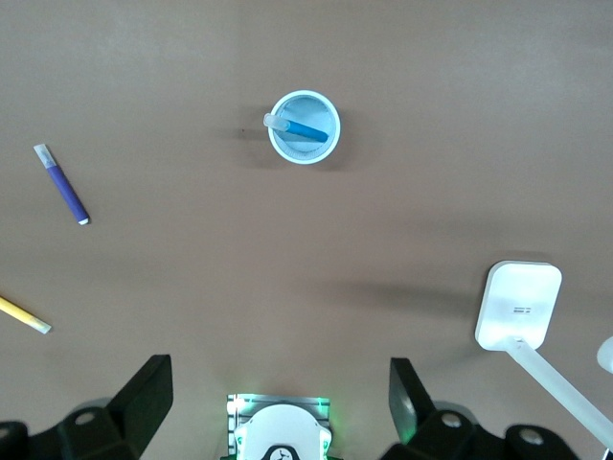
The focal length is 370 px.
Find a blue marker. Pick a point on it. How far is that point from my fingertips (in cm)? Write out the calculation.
Where the fingertips would meet: pixel (284, 366), depth ≈ 16.4 cm
Blue marker: pixel (62, 184), depth ≈ 57.3 cm
Forward = object depth − fingertip depth = 57.3 − 16.4 = 40.9 cm
Right of the fingertips ≈ -37.3 cm
Down from the fingertips ≈ -13.3 cm
Total distance = √(forward² + right² + down²) = √(40.9² + (-37.3)² + (-13.3)²) = 56.9 cm
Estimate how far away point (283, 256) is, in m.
0.621
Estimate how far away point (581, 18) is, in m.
0.516
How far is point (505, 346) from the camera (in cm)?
65.0
